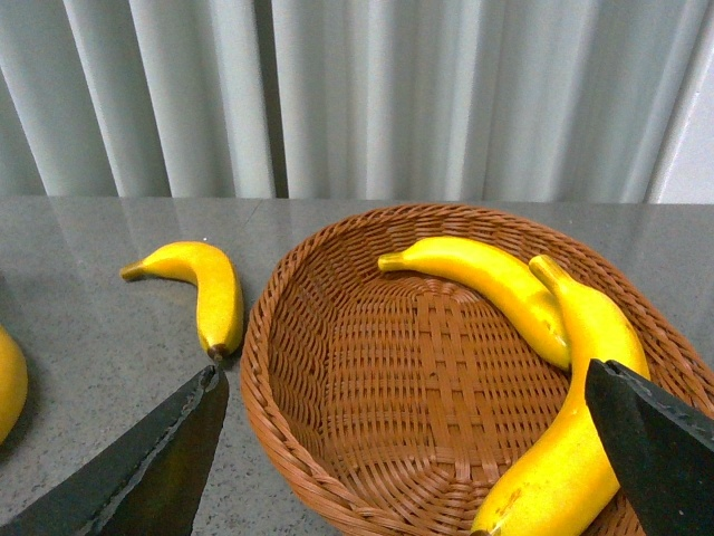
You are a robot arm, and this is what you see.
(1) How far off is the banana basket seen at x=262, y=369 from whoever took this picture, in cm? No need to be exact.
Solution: 24
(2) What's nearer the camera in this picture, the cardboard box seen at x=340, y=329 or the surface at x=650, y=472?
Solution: no cardboard box in view
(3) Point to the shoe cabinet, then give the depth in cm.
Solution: shoe cabinet not found
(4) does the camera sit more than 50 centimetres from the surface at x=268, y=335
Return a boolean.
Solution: false
